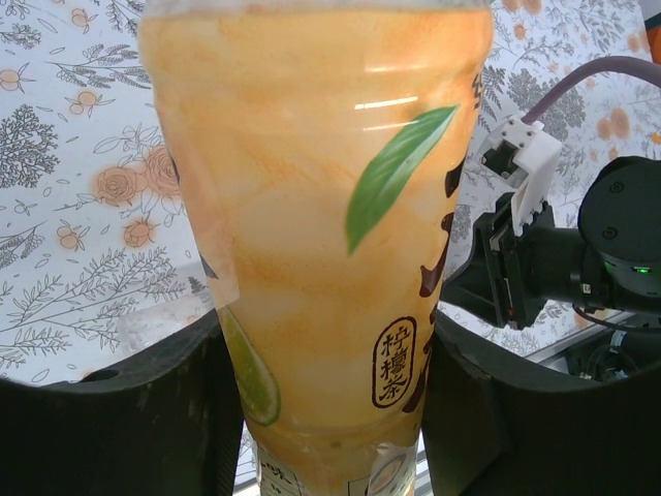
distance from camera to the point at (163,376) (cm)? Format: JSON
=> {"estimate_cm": 7.0}
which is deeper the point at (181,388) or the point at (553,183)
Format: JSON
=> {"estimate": "point at (553,183)"}
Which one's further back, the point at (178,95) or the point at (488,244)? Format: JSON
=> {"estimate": "point at (488,244)"}
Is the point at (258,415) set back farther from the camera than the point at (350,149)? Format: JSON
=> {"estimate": true}
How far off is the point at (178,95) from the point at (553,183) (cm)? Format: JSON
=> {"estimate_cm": 54.0}
